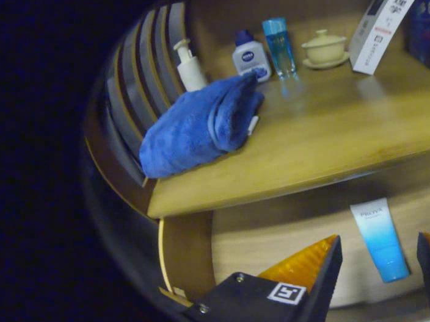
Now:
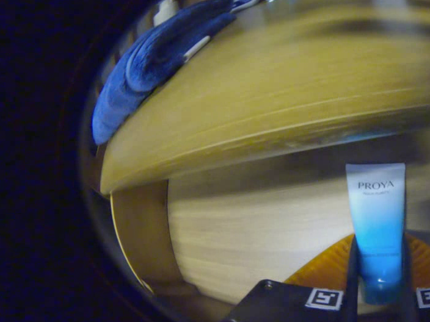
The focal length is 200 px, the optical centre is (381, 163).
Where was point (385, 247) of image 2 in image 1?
[381, 246]
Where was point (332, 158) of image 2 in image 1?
[340, 201]
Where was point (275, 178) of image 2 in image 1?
[304, 212]
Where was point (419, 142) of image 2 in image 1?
[396, 181]
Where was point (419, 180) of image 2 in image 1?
[398, 205]
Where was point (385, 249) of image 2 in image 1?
[381, 247]
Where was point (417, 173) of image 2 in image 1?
[396, 201]
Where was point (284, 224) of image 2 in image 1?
[312, 242]
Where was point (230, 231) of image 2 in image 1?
[269, 252]
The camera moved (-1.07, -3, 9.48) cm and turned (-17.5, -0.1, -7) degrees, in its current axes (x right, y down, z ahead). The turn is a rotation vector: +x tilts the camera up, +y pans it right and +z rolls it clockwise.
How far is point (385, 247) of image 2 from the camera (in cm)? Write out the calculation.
Same point in image 1: (381, 246)
Lens distortion: too large to triangulate
Estimated depth ≈ 12.8 cm
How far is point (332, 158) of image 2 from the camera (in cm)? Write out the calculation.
Same point in image 1: (340, 201)
Lens distortion: too large to triangulate
Estimated depth ≈ 17.1 cm
